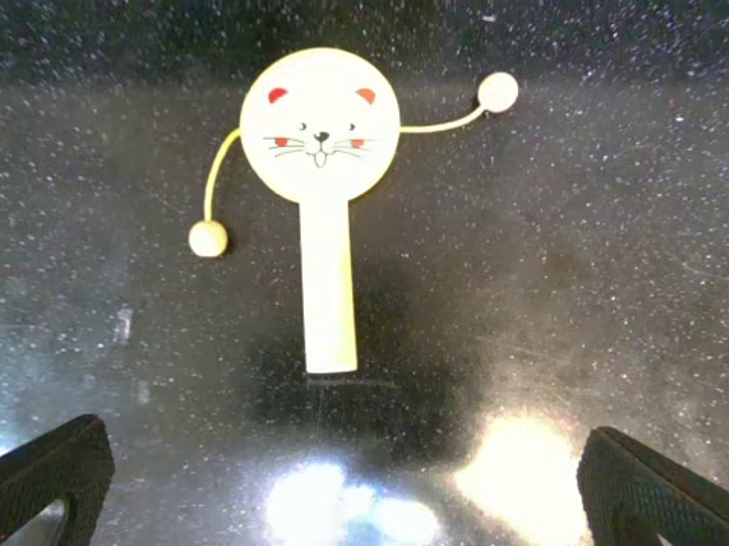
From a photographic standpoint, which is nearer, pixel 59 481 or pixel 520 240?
pixel 59 481

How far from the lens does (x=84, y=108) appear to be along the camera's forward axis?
0.165 m

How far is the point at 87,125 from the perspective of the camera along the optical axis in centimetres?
16.5

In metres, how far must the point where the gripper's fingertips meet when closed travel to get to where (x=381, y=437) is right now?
0.064

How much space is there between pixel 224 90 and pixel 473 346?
11.8cm

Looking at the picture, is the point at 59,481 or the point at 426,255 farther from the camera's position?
the point at 426,255

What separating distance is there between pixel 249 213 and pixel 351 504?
10.0cm

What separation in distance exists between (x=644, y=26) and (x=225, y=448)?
0.639 feet

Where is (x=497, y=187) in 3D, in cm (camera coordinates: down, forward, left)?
(-2.8, 16.3, -4.3)

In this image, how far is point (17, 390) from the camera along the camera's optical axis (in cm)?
15.9

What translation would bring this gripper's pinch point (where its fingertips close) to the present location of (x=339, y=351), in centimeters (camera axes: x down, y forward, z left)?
(-0.8, 4.7, 0.4)

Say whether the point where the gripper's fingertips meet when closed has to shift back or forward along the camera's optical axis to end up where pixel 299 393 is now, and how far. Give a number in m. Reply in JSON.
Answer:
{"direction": "forward", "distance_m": 0.060}

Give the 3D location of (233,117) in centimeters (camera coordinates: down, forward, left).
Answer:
(-5.2, 16.5, 4.4)

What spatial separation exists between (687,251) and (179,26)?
0.183 m

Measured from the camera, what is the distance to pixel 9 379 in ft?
0.524

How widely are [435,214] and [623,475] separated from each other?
98 millimetres

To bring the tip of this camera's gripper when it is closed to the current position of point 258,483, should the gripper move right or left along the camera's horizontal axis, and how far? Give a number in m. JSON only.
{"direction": "left", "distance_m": 0.030}

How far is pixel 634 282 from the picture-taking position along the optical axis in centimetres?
16.2

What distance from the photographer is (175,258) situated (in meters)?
0.162

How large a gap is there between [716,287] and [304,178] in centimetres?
13.5

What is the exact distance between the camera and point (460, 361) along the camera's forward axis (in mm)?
160

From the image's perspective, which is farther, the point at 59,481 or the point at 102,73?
the point at 102,73

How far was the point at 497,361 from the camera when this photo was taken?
160 millimetres

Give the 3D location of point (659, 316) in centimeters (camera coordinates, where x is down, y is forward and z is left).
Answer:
(1.4, 16.1, -9.4)

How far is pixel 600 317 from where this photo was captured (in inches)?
6.34
